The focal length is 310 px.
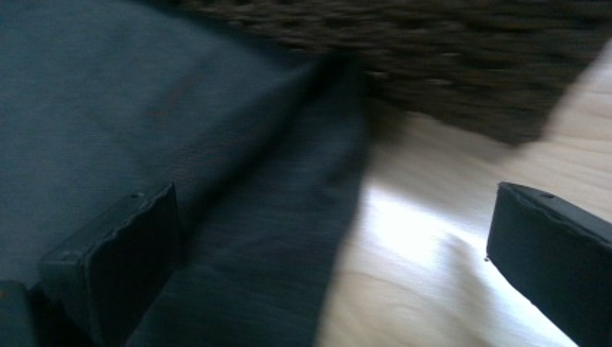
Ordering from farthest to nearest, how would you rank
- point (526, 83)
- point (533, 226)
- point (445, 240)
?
1. point (445, 240)
2. point (526, 83)
3. point (533, 226)

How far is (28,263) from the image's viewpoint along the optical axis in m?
0.114

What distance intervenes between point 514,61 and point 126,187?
0.142m

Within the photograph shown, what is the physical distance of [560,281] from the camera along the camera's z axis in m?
0.066

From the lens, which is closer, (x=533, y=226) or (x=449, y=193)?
(x=533, y=226)

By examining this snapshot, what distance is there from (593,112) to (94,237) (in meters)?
0.177

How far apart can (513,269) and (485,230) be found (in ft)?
0.134

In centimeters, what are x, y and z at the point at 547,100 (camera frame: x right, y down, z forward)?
(7.4, -2.2, 9.5)

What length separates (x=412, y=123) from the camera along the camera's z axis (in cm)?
14.2

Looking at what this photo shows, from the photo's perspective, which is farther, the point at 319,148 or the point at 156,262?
the point at 319,148

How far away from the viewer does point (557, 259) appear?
0.066m

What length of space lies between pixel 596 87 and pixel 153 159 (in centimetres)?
18.9

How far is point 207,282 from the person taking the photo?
10.2 cm

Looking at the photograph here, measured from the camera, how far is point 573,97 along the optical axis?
13.2cm

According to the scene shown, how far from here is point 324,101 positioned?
13.8cm

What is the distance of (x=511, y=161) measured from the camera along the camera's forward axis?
126 millimetres

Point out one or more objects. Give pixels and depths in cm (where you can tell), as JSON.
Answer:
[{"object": "cloth", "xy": [217, 145]}, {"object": "basket", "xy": [446, 65], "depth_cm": 10.4}]

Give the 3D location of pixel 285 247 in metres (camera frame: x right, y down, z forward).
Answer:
(-0.007, 0.025, 0.107)
